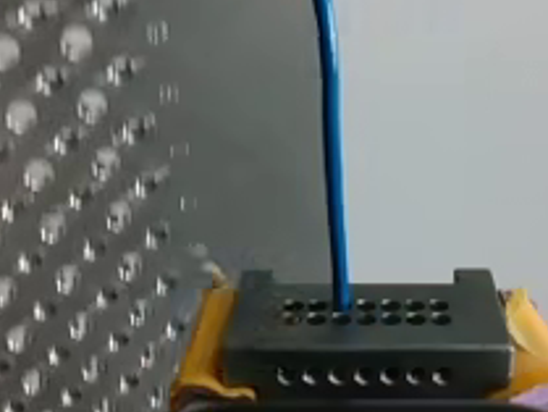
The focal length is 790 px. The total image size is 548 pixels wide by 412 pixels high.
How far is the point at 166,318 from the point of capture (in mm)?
288

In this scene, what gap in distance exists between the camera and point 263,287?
0.408 ft

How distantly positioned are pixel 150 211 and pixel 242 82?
53 millimetres

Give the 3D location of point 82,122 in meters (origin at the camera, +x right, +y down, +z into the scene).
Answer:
(-0.058, -0.025, 0.247)

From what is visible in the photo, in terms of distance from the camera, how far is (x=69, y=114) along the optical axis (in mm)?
245

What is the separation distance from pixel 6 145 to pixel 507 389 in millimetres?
182

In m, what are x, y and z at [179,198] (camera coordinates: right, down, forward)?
(-0.031, -0.003, 0.266)

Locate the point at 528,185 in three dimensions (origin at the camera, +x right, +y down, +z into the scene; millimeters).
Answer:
(361, -30, 1094)

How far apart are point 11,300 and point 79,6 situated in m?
0.102

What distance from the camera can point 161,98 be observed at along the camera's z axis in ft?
0.815

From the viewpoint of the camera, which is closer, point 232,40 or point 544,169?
point 232,40

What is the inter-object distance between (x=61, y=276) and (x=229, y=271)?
5.6 centimetres

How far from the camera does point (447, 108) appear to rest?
3.174 feet

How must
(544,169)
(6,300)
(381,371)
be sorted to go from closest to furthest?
(381,371) → (6,300) → (544,169)

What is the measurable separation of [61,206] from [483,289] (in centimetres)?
17.0

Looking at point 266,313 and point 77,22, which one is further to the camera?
point 77,22

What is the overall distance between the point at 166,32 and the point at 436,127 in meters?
0.776

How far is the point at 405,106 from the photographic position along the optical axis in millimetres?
942

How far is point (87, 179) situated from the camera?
25.6 centimetres

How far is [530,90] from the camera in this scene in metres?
1.008

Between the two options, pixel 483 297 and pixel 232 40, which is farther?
pixel 232 40

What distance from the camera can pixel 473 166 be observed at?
1027 mm

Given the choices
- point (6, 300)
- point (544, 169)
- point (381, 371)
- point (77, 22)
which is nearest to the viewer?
point (381, 371)
